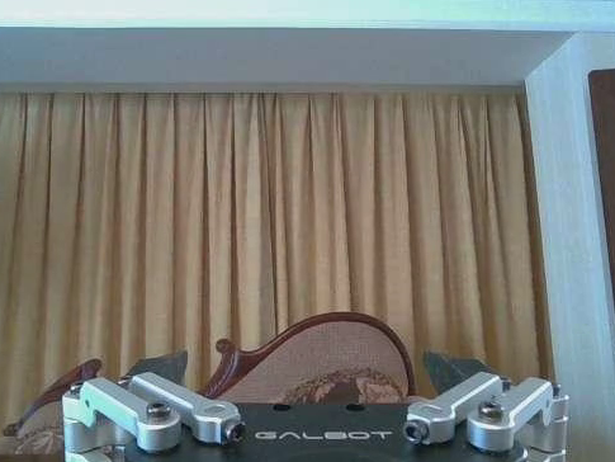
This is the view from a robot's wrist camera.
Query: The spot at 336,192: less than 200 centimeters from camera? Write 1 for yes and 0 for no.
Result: 0
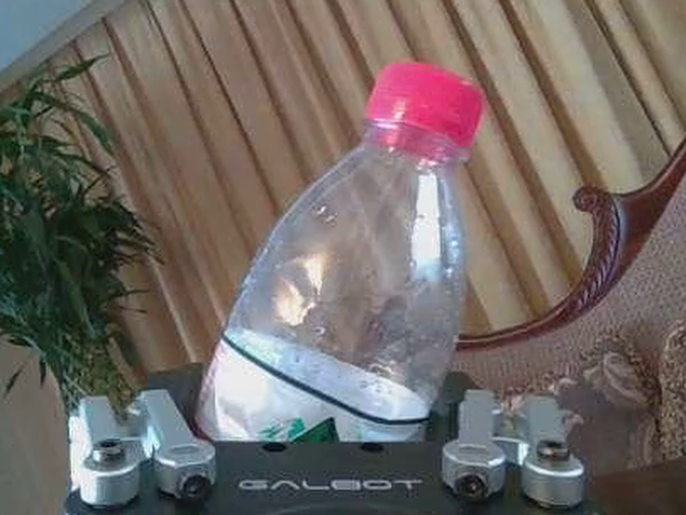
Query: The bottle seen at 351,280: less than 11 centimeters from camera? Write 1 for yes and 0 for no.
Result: 0
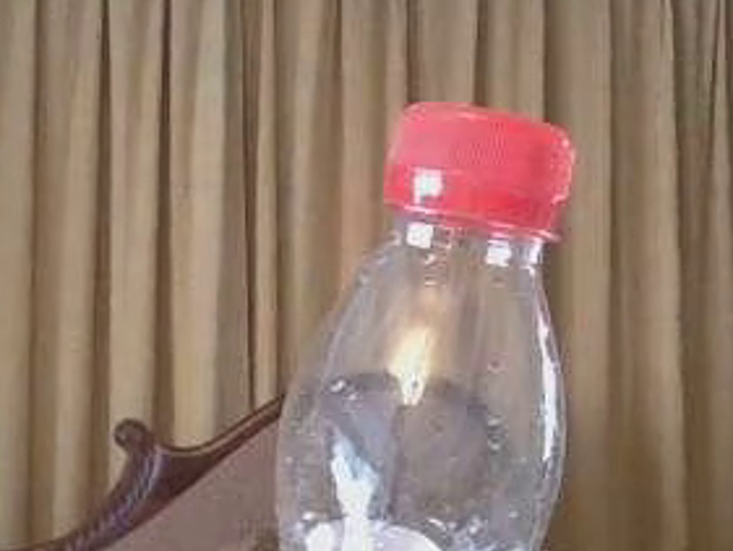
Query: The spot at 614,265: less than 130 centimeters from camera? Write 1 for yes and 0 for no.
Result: 0
